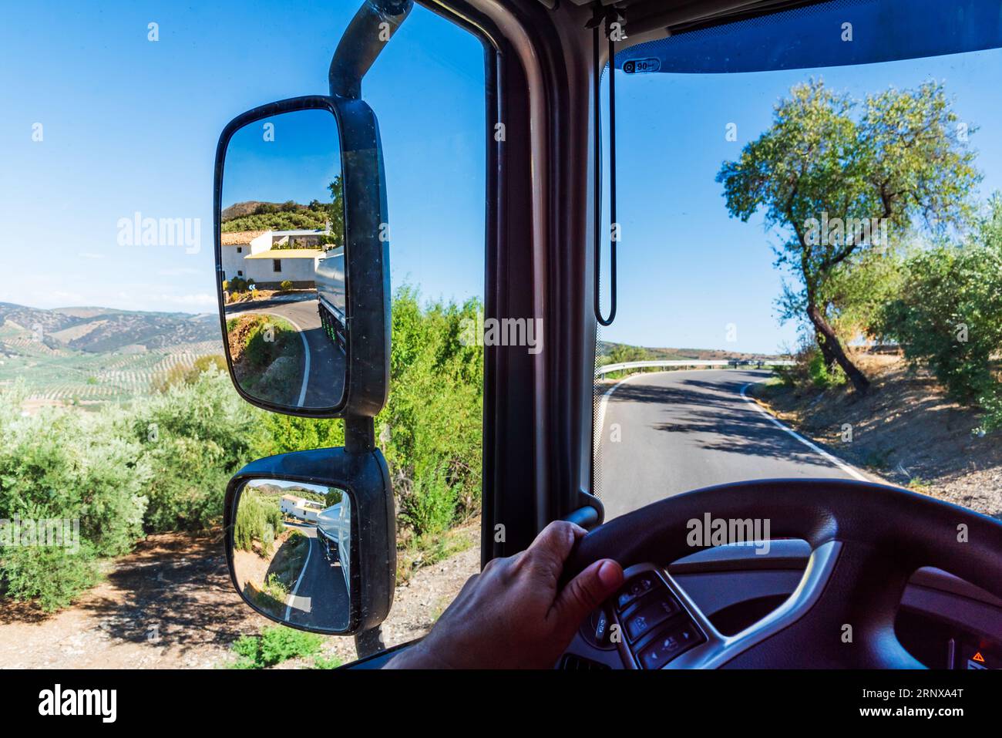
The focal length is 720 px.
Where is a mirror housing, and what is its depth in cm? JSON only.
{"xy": [354, 254], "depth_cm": 97.2}
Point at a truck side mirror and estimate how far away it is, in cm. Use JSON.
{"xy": [304, 259], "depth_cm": 97.9}
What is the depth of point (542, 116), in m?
1.39
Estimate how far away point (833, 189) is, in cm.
126.8
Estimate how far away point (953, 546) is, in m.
0.71
